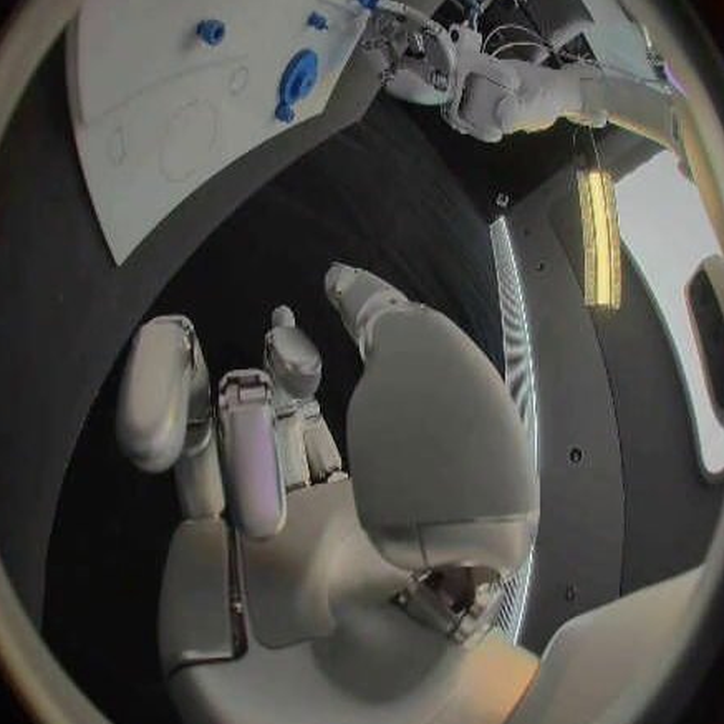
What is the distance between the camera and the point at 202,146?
0.134 m

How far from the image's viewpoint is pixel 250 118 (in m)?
0.167

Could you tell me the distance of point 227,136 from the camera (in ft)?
0.508

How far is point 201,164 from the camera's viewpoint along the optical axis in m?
0.148

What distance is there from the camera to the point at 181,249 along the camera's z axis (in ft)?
0.686

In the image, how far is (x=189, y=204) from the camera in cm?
17.9

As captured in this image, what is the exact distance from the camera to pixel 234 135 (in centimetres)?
16.3

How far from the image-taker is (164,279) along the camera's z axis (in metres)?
0.204
